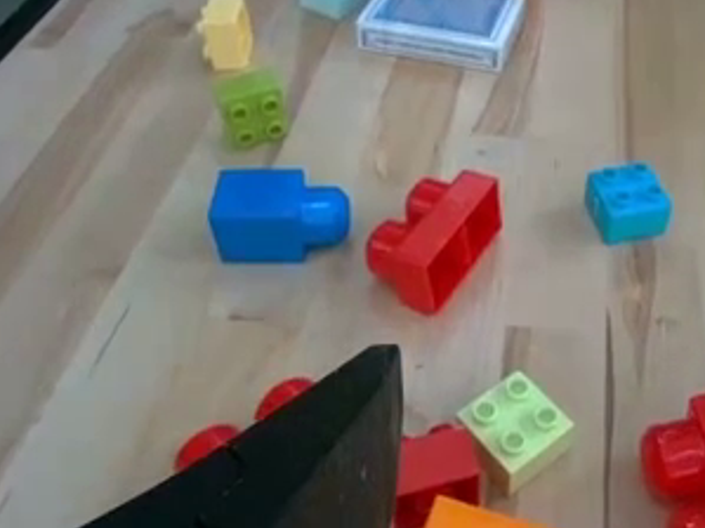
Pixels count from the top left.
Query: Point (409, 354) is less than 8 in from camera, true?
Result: nope
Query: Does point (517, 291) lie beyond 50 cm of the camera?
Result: nope
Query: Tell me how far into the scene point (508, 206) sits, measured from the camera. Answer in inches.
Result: 15.0 in
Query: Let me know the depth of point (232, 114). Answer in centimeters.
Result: 41.7 cm
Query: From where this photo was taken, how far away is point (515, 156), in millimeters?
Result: 404 mm
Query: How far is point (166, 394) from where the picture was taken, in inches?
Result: 12.9 in
